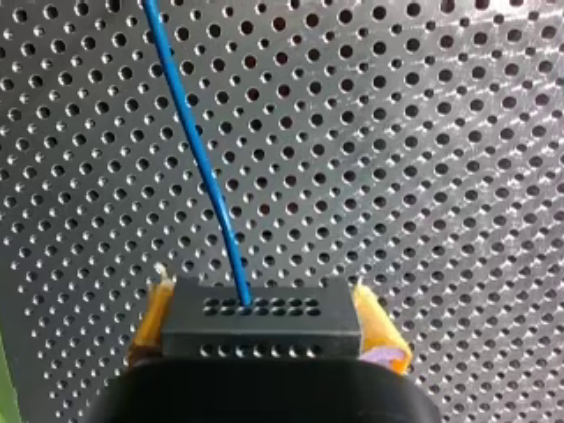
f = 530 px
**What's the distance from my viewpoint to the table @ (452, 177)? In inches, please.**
Approximately 14.3 in.

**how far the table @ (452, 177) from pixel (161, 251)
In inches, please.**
Approximately 8.3 in.

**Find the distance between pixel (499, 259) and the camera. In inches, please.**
Approximately 15.2 in.

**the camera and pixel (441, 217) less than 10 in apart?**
No.

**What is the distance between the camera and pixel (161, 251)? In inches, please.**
Approximately 15.2 in.

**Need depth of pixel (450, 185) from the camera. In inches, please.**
Approximately 14.4 in.

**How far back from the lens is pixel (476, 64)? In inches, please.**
Approximately 13.3 in.

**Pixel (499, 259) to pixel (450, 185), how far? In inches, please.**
Approximately 2.7 in.

